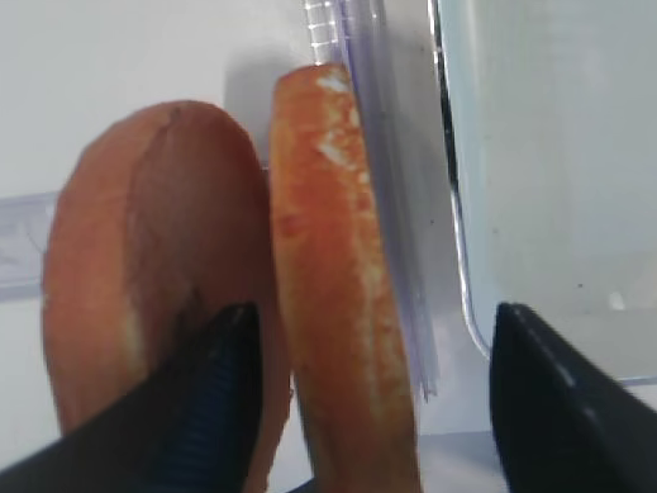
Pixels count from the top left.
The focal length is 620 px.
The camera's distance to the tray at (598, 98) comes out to 17.7cm.
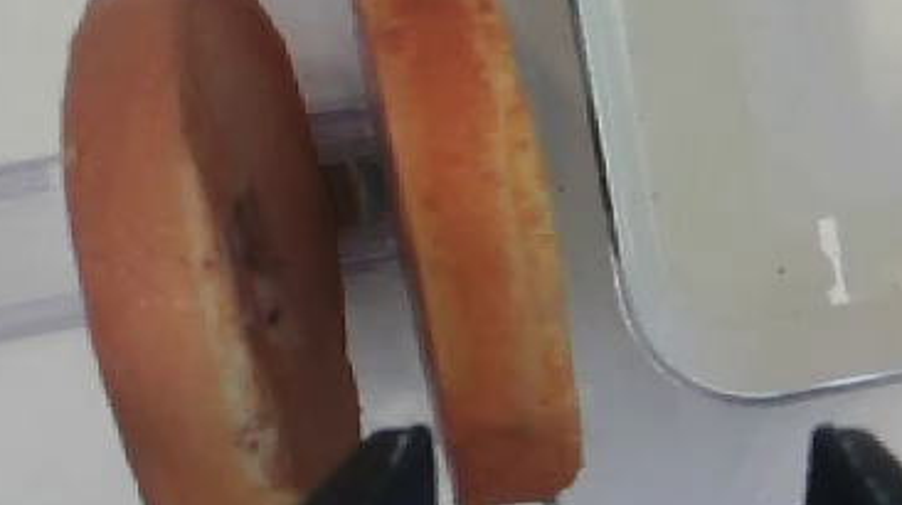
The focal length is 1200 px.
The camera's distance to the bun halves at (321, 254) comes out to 21.7cm.
